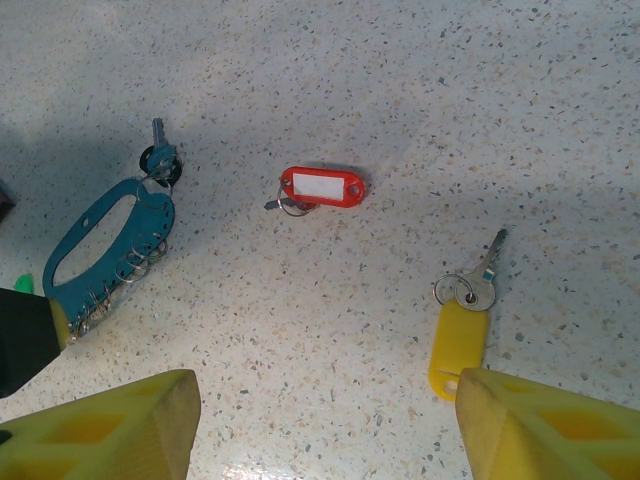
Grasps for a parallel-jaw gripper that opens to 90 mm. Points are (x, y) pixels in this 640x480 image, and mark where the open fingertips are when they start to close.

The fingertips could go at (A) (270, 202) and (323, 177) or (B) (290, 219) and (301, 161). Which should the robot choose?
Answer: B

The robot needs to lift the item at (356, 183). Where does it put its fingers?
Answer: [[303, 233], [320, 149]]

